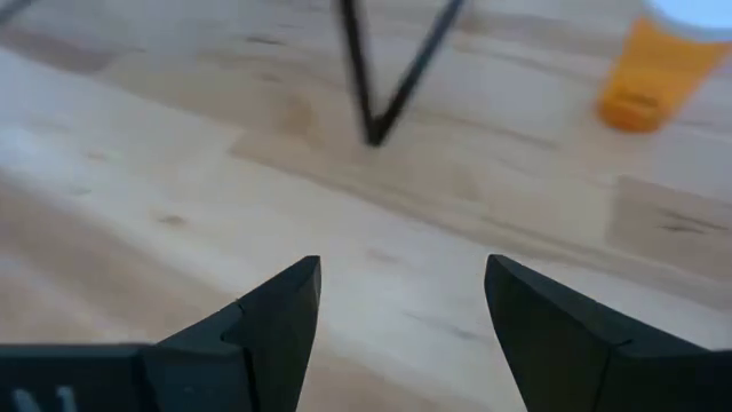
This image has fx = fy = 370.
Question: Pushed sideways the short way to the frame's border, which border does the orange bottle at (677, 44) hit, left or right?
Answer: right

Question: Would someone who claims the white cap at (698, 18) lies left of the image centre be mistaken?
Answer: yes

